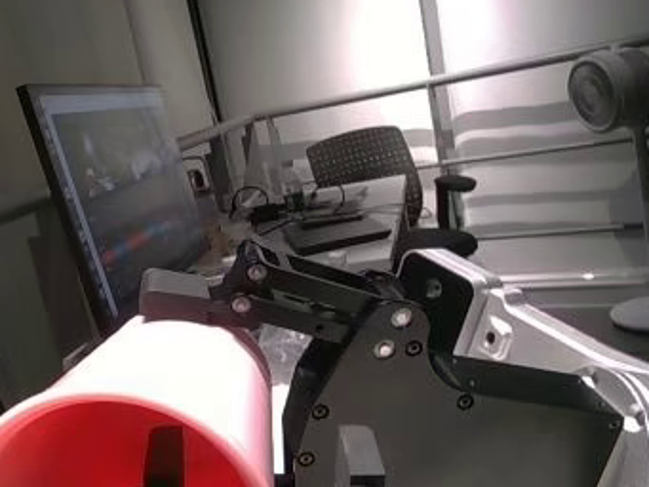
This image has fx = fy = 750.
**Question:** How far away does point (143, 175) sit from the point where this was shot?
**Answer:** Looks like 135.1 centimeters.

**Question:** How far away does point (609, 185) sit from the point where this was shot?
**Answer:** Looks like 314.4 centimeters.

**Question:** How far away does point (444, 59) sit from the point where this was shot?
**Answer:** Looks like 310.9 centimeters.

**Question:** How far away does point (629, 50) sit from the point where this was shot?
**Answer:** Looks like 258.9 centimeters.

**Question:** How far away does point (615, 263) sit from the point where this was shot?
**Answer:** Looks like 322.7 centimeters.

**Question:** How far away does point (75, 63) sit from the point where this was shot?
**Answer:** Looks like 199.9 centimeters.

